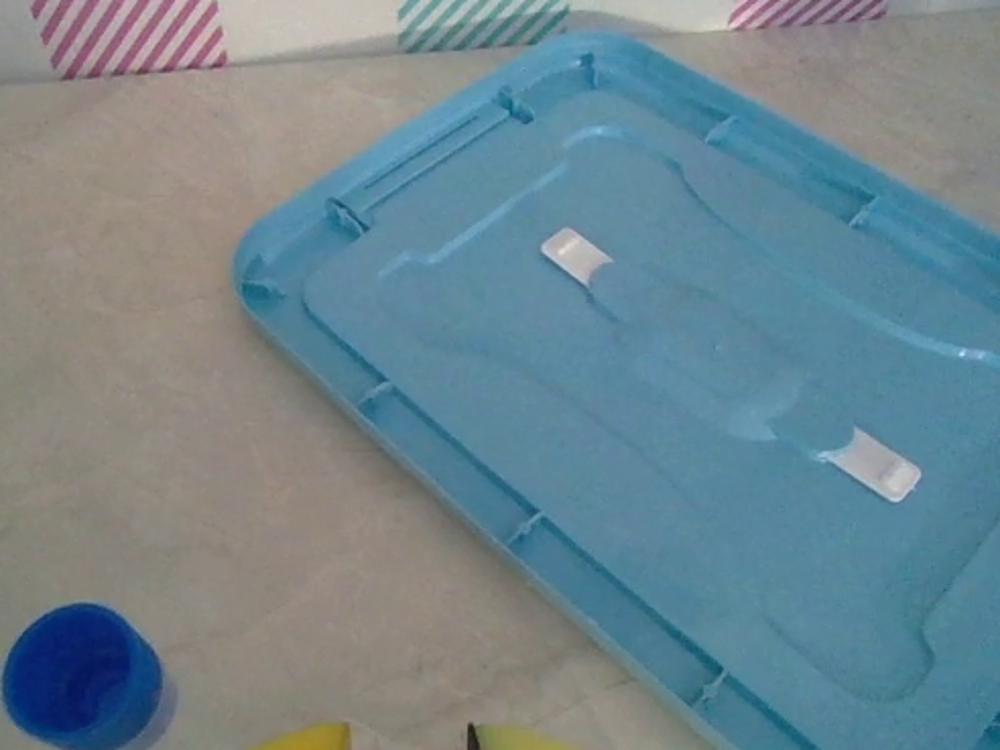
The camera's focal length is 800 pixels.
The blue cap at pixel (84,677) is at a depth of 0.09 m.
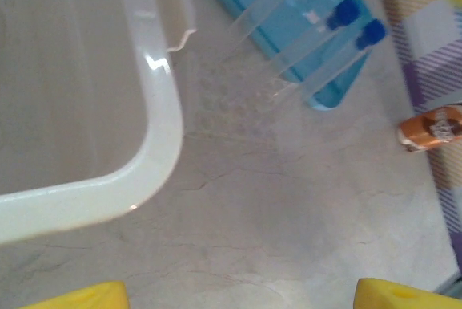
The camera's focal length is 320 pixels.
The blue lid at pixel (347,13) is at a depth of 0.21 m.
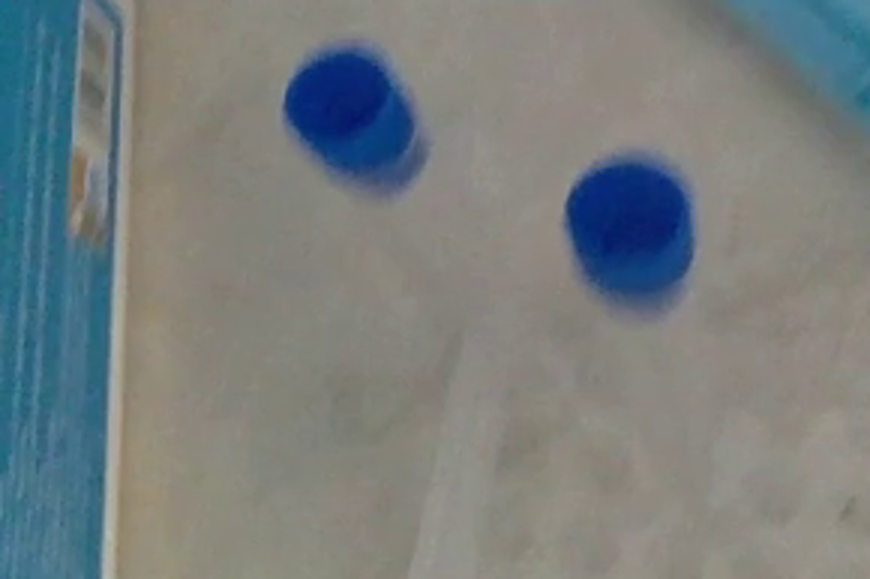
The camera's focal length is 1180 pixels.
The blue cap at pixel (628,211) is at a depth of 0.14 m.
